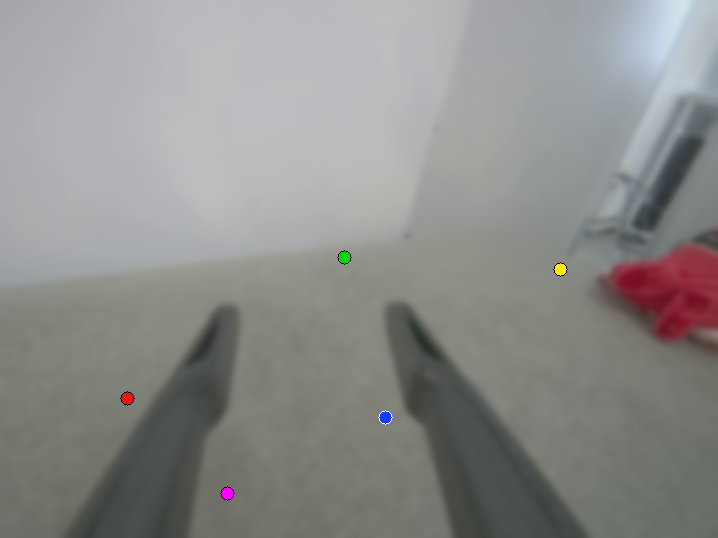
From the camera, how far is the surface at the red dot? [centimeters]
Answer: Roughly 17.5 centimeters
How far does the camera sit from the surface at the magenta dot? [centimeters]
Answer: Roughly 14.9 centimeters
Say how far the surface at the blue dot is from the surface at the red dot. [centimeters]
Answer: Roughly 13.4 centimeters
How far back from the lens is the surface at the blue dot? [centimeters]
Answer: Roughly 20.1 centimeters
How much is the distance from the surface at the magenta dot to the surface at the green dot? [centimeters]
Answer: Roughly 25.0 centimeters
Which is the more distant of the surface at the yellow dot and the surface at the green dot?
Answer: The surface at the yellow dot
